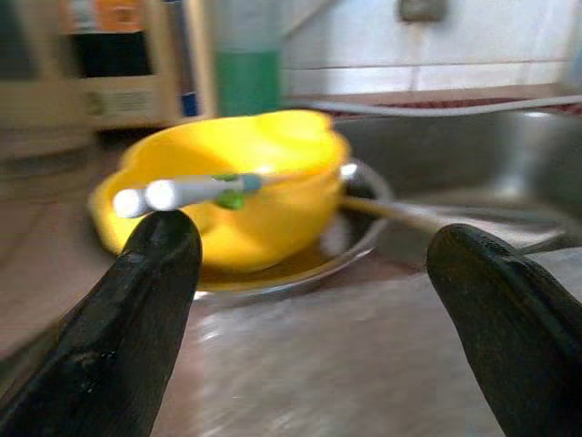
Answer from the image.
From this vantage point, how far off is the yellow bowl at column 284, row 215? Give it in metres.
0.166 metres

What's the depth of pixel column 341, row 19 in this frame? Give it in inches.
19.9 inches

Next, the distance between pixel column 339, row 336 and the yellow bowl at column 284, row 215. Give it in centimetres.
5.7 centimetres

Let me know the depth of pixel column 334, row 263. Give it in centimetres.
17.5 centimetres

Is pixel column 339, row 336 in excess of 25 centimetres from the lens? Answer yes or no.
no

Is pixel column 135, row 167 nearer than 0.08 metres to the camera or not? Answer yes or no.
no

